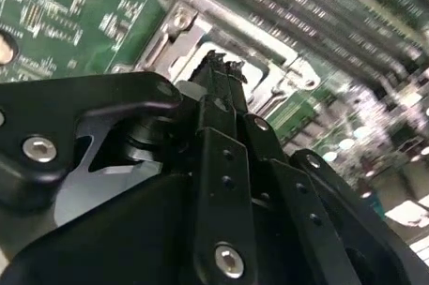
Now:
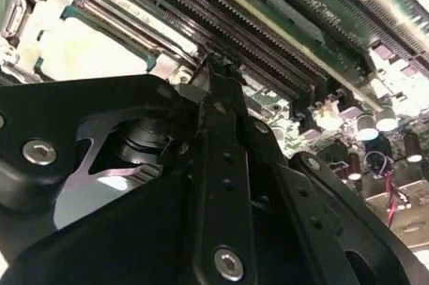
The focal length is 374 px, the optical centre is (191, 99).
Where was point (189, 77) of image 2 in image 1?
[293, 81]
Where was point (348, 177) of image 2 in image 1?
[421, 152]
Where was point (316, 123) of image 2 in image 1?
[401, 101]
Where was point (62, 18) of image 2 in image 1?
[198, 45]
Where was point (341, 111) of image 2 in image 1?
[421, 87]
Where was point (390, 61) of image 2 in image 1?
out of view
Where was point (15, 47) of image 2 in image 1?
hidden
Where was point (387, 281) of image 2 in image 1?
on the gripper
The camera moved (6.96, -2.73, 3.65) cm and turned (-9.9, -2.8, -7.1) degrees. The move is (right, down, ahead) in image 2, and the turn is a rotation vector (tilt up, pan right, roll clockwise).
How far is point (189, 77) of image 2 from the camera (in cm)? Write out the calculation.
Same point in image 1: (293, 81)
Lens distortion: small
Corrected for the turn = (293, 81) rotated by (9.9, 2.8, 7.1) degrees = (321, 29)
Shift in x = 321 - 189 = 132 px
Pixels from centre = 321 - 191 = 130 px
Depth = (focal length × move right - pixels from centre × move ahead) / shift = (374 × 6.96 - 130 × 3.65) / 132 = (2603.04 - 474.5) / 132 = 2128.54 / 132 = 16.1 cm
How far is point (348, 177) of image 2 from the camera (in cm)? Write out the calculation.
Same point in image 1: (421, 152)
Lens distortion: small
Corrected for the turn = (421, 152) rotated by (9.9, 2.8, 7.1) degrees = (438, 117)
Shift in x = 438 - 348 = 90 px
Pixels from centre = 438 - 191 = 247 px
Depth = (focal length × move right - pixels from centre × move ahead) / shift = (374 × 6.96 - 247 × 3.65) / 90 = (2603.04 - 901.55) / 90 = 1701.49 / 90 = 18.9 cm
